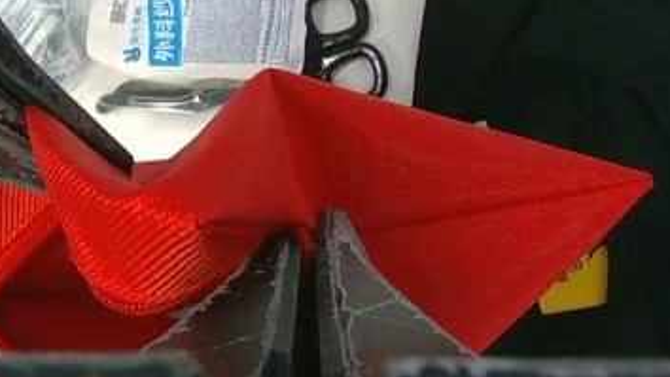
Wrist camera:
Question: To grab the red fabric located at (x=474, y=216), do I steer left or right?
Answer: right

